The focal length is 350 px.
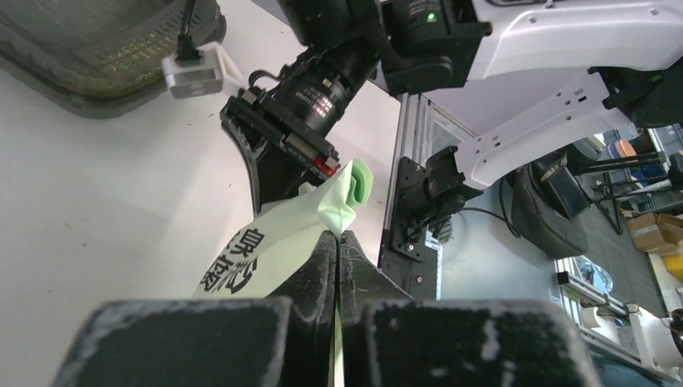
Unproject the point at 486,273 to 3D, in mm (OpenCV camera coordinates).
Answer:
(281, 155, 679)

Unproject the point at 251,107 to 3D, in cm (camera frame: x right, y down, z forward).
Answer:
(-6.8, -6.5, 25.8)

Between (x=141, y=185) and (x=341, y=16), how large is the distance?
306 millimetres

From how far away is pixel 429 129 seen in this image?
0.769 metres

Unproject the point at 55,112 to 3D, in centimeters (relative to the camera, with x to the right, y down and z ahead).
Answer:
(-32.4, -9.3, 38.5)

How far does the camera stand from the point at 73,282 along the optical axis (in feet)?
1.098

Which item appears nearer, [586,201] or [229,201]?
[229,201]

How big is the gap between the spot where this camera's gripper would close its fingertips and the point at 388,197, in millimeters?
475

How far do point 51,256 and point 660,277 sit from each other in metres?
4.649

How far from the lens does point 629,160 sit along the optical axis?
6.017 feet

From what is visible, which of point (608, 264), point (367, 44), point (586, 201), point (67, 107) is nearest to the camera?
point (367, 44)

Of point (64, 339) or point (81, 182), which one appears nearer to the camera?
point (64, 339)

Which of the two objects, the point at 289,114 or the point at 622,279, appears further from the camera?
the point at 622,279

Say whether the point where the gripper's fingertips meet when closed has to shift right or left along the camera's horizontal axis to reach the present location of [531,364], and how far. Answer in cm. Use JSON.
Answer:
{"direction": "right", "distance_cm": 1.8}

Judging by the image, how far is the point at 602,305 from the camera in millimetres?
844

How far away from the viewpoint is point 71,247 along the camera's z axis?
1.132 ft

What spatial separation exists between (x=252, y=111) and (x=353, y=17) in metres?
0.103

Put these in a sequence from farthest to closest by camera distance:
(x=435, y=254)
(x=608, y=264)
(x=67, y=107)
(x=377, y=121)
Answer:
1. (x=608, y=264)
2. (x=377, y=121)
3. (x=435, y=254)
4. (x=67, y=107)

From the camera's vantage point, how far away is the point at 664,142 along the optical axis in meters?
3.349

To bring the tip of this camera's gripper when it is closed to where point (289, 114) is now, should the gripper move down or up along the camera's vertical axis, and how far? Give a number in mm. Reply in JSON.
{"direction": "up", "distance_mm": 79}

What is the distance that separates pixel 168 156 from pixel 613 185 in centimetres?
427.5

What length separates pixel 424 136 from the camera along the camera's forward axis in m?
0.746

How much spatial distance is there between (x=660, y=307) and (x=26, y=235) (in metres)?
4.342

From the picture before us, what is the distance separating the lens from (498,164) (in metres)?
0.471

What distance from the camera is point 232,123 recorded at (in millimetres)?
256

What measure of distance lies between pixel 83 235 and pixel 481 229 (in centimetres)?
67.3

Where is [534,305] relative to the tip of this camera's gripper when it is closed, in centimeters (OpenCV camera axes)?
(2.0, -0.7, -11.6)
